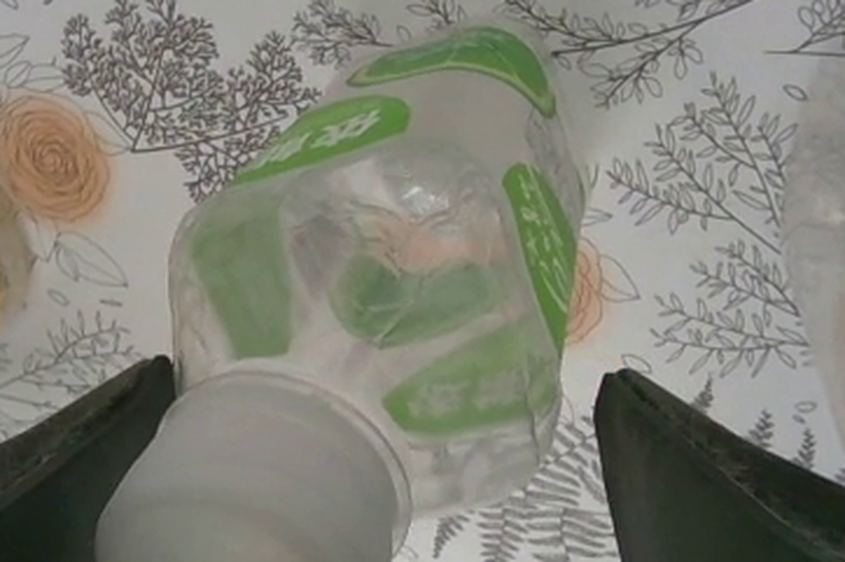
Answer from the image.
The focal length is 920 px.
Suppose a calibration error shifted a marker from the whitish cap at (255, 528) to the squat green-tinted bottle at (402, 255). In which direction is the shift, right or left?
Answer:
right
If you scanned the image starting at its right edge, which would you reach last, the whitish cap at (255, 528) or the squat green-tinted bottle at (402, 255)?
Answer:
the whitish cap
